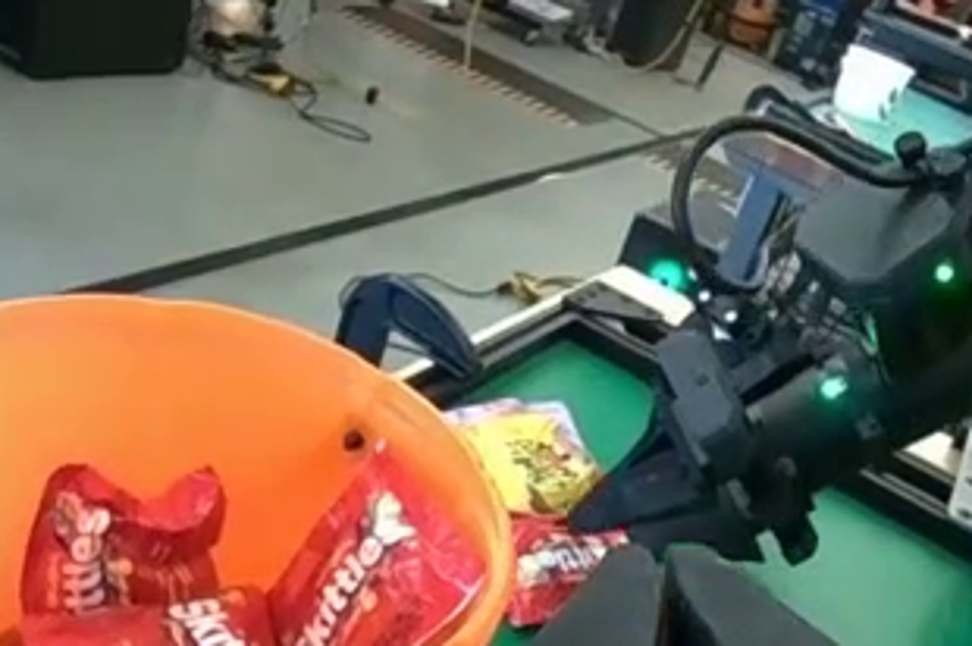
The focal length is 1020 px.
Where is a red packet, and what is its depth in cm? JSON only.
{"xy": [117, 550], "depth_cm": 33.5}
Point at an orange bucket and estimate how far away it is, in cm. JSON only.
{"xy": [133, 384], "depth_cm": 33.0}
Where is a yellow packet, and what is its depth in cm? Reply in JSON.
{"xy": [544, 471], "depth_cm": 53.9}
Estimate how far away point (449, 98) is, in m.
4.380
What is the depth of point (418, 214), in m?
3.195
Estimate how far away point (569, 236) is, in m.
3.456
